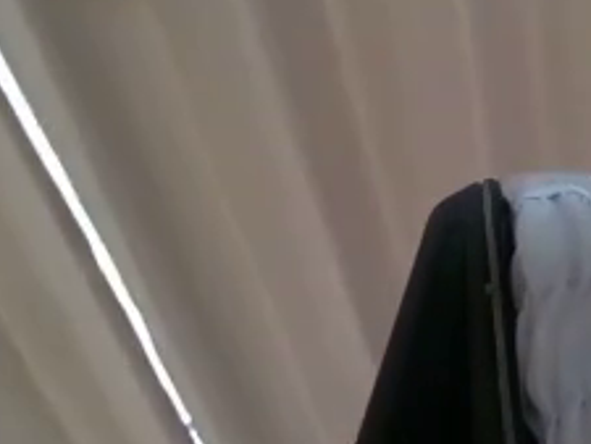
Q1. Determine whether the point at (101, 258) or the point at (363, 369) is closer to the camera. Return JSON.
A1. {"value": "point at (101, 258)"}

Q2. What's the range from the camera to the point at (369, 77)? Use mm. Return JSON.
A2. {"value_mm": 879}

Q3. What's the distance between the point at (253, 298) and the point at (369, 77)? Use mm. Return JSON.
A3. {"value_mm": 283}

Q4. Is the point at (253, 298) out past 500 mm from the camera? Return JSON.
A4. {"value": true}

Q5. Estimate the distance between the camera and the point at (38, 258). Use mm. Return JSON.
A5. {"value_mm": 873}

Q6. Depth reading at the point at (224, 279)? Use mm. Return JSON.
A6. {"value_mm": 969}

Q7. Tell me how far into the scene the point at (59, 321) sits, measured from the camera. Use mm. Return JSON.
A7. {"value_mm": 936}

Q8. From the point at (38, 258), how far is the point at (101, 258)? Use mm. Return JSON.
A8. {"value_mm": 55}

